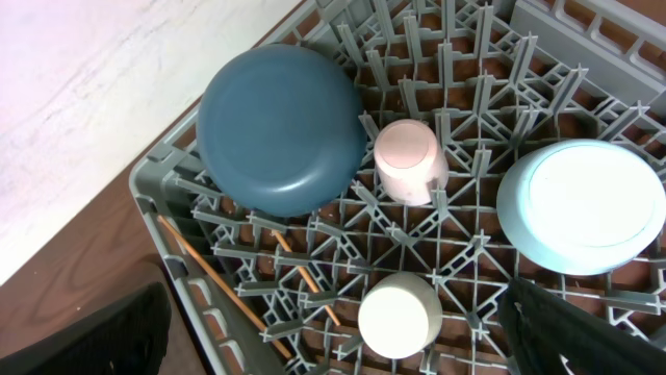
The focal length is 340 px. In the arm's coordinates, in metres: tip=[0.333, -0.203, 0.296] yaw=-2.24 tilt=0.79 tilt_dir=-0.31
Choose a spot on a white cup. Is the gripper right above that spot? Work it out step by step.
White cup: at (401, 306)
Where the gripper would land: (412, 297)
Offset right in the image ≈ -0.009 m
Offset up in the image ≈ -0.007 m
Image right, in the arm's axes = (cos(yaw), sin(yaw)) = (cos(-2.24), sin(-2.24)) = (-0.620, -0.784)
Image up, in the arm's axes = (-sin(yaw), cos(yaw)) = (0.784, -0.620)
Move = offset right * image right + offset up * image up = -0.009 * (-0.620, -0.784) + (-0.007) * (0.784, -0.620) = (0.000, 0.011) m
Target = tip + move = (0.333, -0.203) + (0.000, 0.011) = (0.333, -0.192) m
Distance to move = sqrt(0.000^2 + 0.011^2) = 0.011 m
Lined up (within 0.02 m)? 0.011 < 0.02, so yes
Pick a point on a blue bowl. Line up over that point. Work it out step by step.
Blue bowl: at (281, 133)
Where the gripper would land: (412, 297)
Offset right in the image ≈ -0.122 m
Offset up in the image ≈ 0.161 m
Image right, in the arm's axes = (cos(yaw), sin(yaw)) = (cos(-2.24), sin(-2.24)) = (-0.620, -0.784)
Image up, in the arm's axes = (-sin(yaw), cos(yaw)) = (0.784, -0.620)
Move = offset right * image right + offset up * image up = -0.122 * (-0.620, -0.784) + 0.161 * (0.784, -0.620) = (0.202, -0.004) m
Target = tip + move = (0.333, -0.203) + (0.202, -0.004) = (0.535, -0.207) m
Distance to move = sqrt(0.202^2 + (-0.004)^2) = 0.202 m
Lined up already (within 0.02 m)? 0.202 >= 0.02, so no
